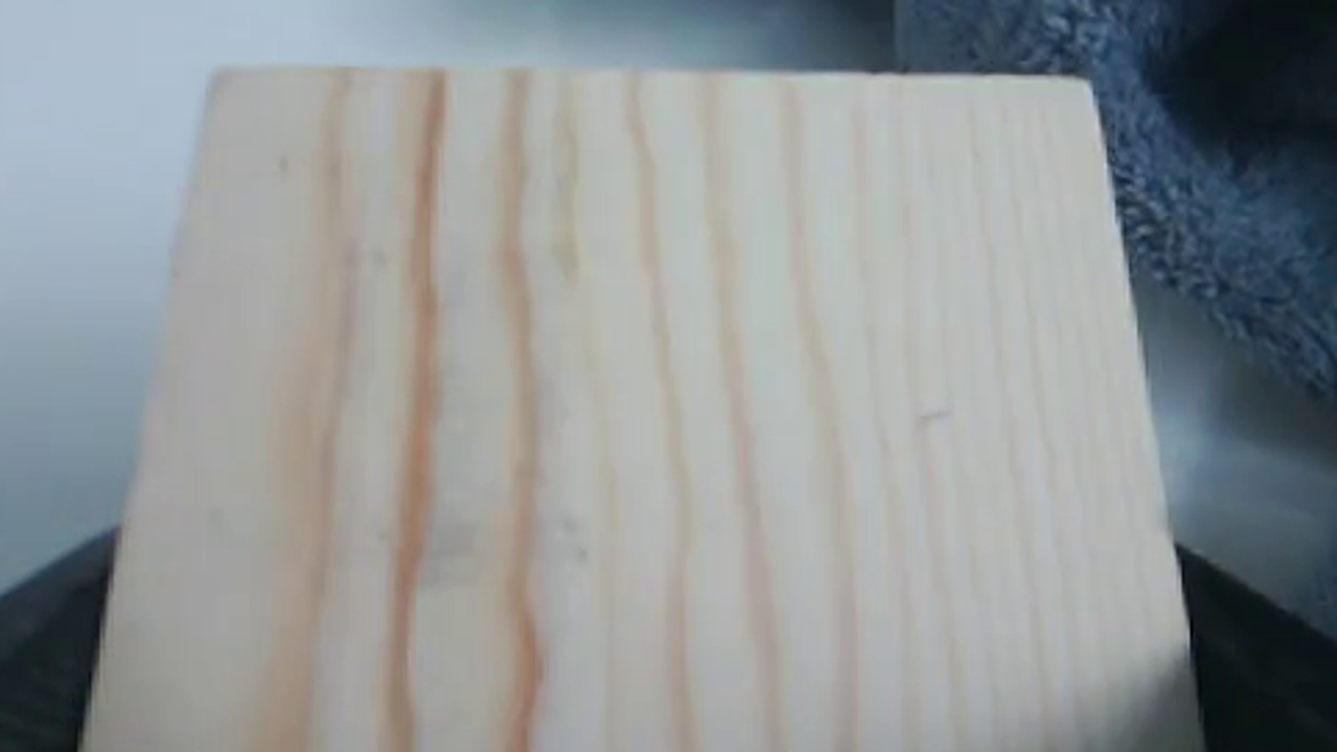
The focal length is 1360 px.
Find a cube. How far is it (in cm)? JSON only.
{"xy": [628, 539], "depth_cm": 9.1}
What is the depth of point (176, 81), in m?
0.22
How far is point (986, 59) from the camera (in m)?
0.18
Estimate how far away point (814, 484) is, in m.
0.09
